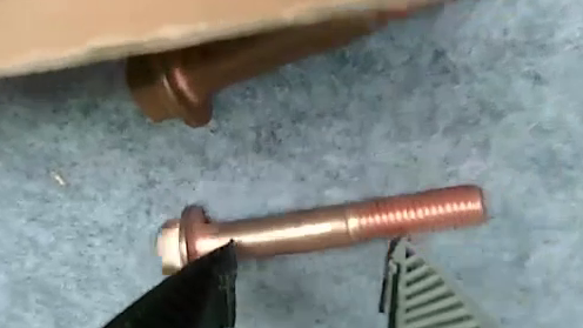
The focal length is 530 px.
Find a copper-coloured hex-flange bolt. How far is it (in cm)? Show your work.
Pixel: (189, 236)
Edge pixels: (156, 244), (482, 191)
Span in the image = sqrt((482 - 156)^2 + (244 - 191)^2) = 330 px
Physical span ≈ 7.6 cm
Depth = focal length * physical span / span in the image = 530 * 7.6 / 330 = 12.2 cm
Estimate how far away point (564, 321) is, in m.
0.124
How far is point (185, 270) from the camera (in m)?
0.118
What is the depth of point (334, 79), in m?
0.099
